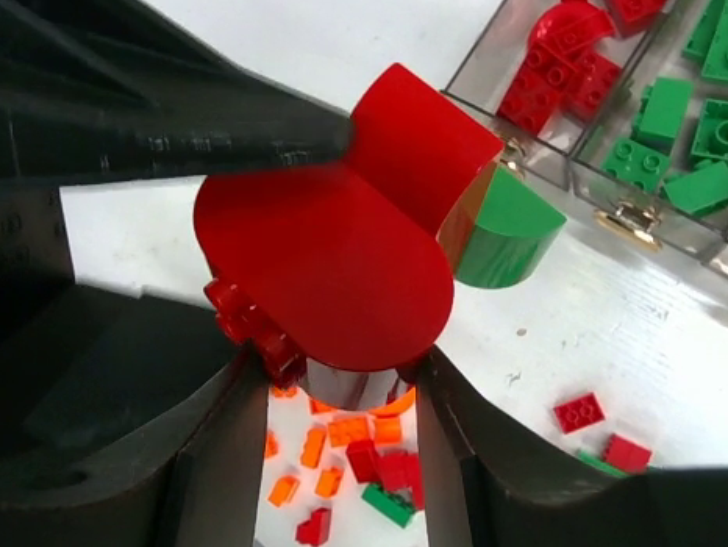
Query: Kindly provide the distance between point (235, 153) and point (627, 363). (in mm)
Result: 295 mm
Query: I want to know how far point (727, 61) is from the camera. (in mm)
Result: 329 mm
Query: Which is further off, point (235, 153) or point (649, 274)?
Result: Point (649, 274)
